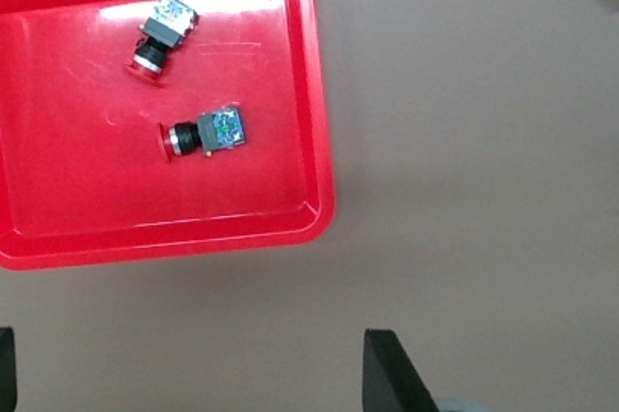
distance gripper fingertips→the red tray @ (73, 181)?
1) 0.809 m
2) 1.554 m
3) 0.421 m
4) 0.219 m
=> 3
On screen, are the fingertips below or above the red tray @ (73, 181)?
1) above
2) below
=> 2
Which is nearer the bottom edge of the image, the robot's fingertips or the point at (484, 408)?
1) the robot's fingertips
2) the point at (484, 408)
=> 2
